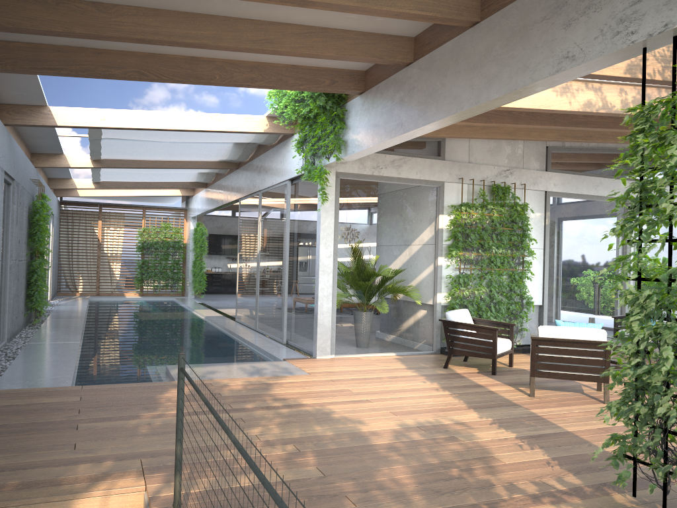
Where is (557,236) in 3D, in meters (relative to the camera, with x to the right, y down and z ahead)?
(3.71, -0.30, 9.94)

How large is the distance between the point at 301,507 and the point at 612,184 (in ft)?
29.8

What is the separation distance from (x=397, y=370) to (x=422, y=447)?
10.3 ft

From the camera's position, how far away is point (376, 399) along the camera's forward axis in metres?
5.90

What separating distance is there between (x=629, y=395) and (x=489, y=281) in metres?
5.78

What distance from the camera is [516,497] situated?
349cm

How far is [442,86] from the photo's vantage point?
539cm

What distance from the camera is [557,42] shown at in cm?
404

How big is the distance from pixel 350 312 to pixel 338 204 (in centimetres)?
156

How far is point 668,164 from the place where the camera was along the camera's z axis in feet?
10.4

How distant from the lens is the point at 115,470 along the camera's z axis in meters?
3.74

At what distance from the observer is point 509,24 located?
4526mm

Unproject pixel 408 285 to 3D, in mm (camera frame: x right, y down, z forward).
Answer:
(1064, 475, 8862)

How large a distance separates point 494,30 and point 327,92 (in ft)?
8.81

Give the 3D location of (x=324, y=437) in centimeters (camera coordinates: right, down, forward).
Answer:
(-11, 143, 457)

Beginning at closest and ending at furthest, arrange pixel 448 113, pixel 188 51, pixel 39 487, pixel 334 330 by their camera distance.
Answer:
pixel 39 487, pixel 448 113, pixel 188 51, pixel 334 330

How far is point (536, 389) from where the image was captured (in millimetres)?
6572

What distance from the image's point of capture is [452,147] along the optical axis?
913 centimetres

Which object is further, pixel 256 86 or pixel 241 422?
pixel 256 86

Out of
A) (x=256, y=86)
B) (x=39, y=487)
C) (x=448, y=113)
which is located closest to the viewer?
(x=39, y=487)

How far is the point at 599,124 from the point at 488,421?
17.1 feet

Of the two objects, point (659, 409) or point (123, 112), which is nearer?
point (659, 409)

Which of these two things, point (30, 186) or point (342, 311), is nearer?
point (342, 311)
